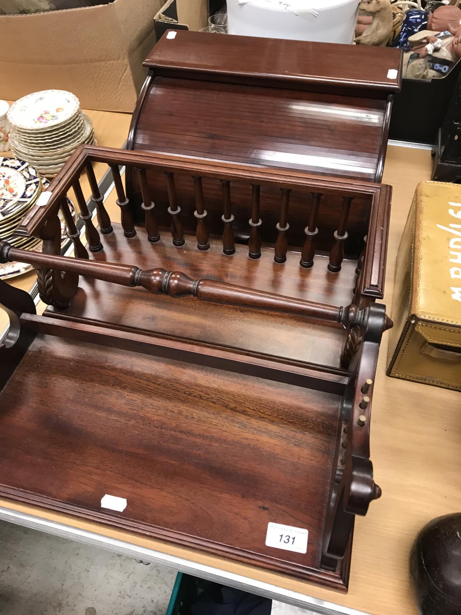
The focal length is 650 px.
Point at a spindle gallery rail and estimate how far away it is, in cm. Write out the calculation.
Pixel: (234, 203)
Opposite edges: (34, 206), (384, 228)
Apparent size = √((384 - 34)² + (228 - 206)²) = 351 px
True size ≈ 50.2 cm
Distance from the camera = focal length · true size / apparent size = 650 · 50.2 / 351 = 93.0 cm
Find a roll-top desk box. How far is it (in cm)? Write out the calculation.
Pixel: (266, 104)
Opposite edges: (139, 98), (390, 108)
Apparent size = √((390 - 139)² + (108 - 98)²) = 251 px
True size ≈ 37.7 cm
Distance from the camera = focal length · true size / apparent size = 650 · 37.7 / 251 = 97.6 cm
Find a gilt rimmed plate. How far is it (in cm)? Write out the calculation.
Pixel: (50, 135)
Opposite edges: (16, 140), (84, 128)
Apparent size = √((84 - 16)² + (140 - 128)²) = 69 px
True size ≈ 11.8 cm
Distance from the camera = focal length · true size / apparent size = 650 · 11.8 / 69 = 111.2 cm
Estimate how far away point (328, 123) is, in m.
0.956
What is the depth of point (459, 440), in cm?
84.8
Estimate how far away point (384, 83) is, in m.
0.935
